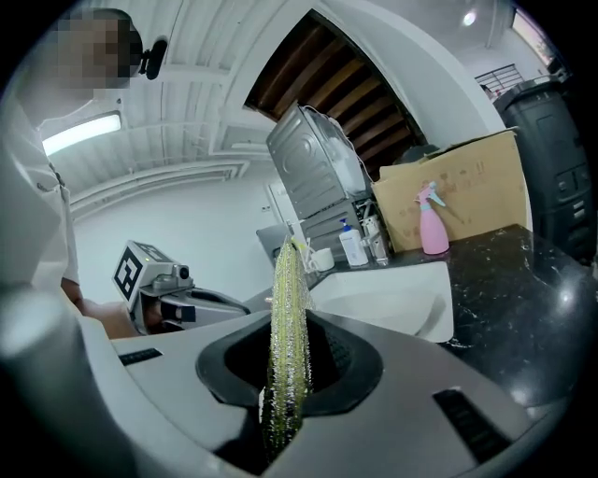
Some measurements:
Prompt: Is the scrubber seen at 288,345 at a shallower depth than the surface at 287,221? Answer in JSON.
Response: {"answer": true}

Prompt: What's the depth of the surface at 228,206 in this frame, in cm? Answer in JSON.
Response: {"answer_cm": 225}

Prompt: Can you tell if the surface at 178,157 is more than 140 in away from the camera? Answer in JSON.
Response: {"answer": false}

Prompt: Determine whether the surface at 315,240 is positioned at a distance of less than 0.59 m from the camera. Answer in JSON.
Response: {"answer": false}

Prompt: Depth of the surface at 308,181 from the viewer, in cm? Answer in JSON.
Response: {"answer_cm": 98}

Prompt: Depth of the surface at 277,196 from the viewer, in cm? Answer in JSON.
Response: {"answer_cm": 288}

